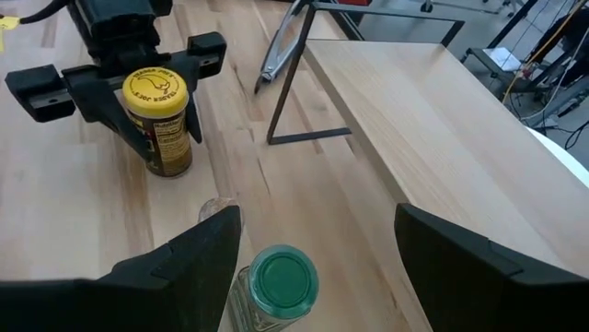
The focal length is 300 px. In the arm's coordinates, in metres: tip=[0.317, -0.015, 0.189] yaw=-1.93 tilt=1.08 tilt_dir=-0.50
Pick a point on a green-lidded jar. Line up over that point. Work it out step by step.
Green-lidded jar: at (275, 286)
Where the gripper would land: (270, 294)
Offset right in the picture ≈ 0.004 m
Offset up in the picture ≈ 0.005 m
Picture right, in the arm's axes = (cos(yaw), sin(yaw)) = (cos(-1.93), sin(-1.93)) = (-0.352, -0.936)
Picture up, in the arm's axes = (-sin(yaw), cos(yaw)) = (0.936, -0.352)
Move = offset right × picture right + offset up × picture up = 0.004 × (-0.352, -0.936) + 0.005 × (0.936, -0.352) = (0.003, -0.006) m
Goal = tip + move = (0.317, -0.015) + (0.003, -0.006) = (0.320, -0.021) m
Distance to move = √(0.003² + (-0.006)²) = 0.007 m
Lined up before moving (within 0.02 m)? 0.007 < 0.02, so yes
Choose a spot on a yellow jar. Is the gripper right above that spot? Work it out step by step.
Yellow jar: at (158, 124)
Where the gripper would land: (270, 294)
Offset right in the picture ≈ -0.100 m
Offset up in the picture ≈ 0.131 m
Picture right, in the arm's axes = (cos(yaw), sin(yaw)) = (cos(-1.93), sin(-1.93)) = (-0.352, -0.936)
Picture up, in the arm's axes = (-sin(yaw), cos(yaw)) = (0.936, -0.352)
Move = offset right × picture right + offset up × picture up = -0.100 × (-0.352, -0.936) + 0.131 × (0.936, -0.352) = (0.158, 0.047) m
Goal = tip + move = (0.317, -0.015) + (0.158, 0.047) = (0.475, 0.032) m
Distance to move = √(0.158² + 0.047²) = 0.165 m
Lined up (within 0.02 m)? 0.165 ≥ 0.02, so no
